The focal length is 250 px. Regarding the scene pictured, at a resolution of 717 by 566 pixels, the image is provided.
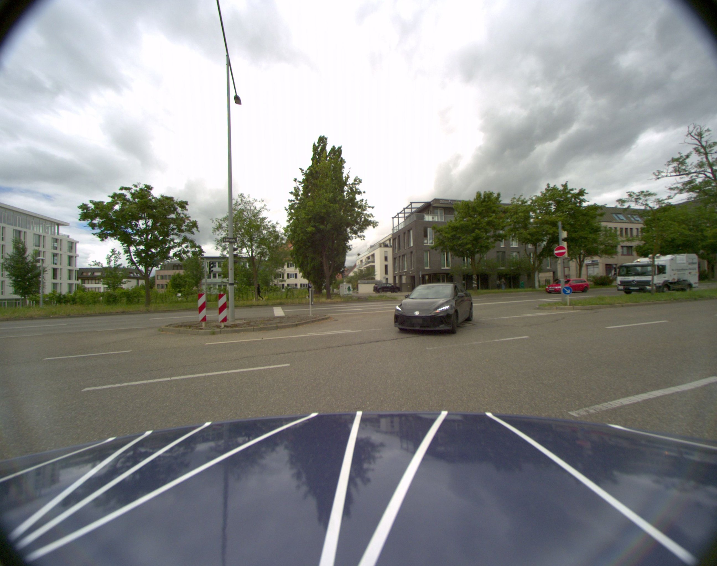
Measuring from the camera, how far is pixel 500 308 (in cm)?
1411

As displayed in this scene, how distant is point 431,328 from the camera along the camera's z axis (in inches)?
334

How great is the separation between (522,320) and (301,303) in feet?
47.7

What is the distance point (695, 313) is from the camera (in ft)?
33.8

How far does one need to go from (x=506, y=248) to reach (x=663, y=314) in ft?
106

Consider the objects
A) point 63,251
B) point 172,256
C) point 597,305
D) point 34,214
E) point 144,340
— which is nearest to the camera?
point 144,340

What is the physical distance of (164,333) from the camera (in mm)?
9016

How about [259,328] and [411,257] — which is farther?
[411,257]

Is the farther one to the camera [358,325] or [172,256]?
[172,256]

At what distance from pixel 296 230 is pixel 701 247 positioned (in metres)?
60.5

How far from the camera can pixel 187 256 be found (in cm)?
1944

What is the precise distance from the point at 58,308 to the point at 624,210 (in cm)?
3689

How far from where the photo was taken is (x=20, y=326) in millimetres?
12223

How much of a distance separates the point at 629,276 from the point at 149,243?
118ft

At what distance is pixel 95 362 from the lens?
5.82 m

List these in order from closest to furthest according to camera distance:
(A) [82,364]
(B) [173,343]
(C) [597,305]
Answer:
(A) [82,364] → (B) [173,343] → (C) [597,305]

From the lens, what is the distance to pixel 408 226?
38.9 metres

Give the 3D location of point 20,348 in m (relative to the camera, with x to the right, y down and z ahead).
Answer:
(-10.14, 1.87, 7.51)

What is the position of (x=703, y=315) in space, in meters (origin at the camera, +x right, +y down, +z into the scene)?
(13.50, 1.16, 9.89)

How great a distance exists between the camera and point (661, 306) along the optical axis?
41.3 ft

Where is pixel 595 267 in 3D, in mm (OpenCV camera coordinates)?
(42922, -3340, 45875)

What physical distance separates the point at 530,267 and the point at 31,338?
4446 centimetres

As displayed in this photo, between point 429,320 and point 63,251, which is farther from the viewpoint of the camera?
point 63,251
